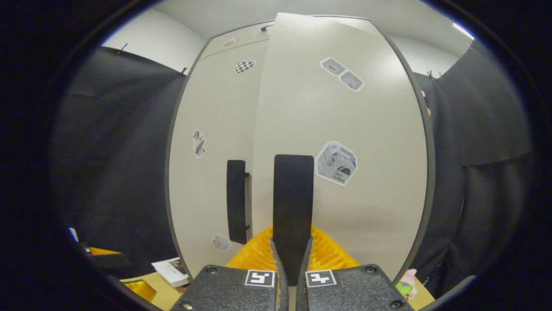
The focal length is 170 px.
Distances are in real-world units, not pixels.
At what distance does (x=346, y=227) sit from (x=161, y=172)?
0.787 m

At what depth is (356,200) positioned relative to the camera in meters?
0.143

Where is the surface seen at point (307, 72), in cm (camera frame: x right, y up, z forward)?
(3.6, 11.7, 17.3)

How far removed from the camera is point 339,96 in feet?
0.531

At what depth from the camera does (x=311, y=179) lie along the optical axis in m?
0.111

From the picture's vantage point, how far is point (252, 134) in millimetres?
261

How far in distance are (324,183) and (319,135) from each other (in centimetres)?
5.5

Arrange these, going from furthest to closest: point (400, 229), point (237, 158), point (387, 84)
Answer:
point (237, 158), point (387, 84), point (400, 229)

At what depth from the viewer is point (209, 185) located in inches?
10.78

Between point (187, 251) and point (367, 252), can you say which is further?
point (187, 251)

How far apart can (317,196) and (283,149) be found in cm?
6.4

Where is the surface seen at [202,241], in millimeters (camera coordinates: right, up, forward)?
(-161, -202, 271)

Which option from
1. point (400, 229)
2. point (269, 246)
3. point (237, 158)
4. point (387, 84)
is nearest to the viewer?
point (269, 246)

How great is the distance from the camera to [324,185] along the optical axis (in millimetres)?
151

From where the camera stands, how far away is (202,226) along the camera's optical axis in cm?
27.3

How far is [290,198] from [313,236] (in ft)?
0.128

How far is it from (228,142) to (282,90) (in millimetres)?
146

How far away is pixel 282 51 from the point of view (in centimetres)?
18.4

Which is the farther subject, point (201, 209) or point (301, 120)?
point (201, 209)

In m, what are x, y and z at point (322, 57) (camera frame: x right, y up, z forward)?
(0.059, 0.152, 0.174)

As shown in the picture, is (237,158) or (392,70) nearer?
(392,70)

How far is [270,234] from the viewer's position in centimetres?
11.5

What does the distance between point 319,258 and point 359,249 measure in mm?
101
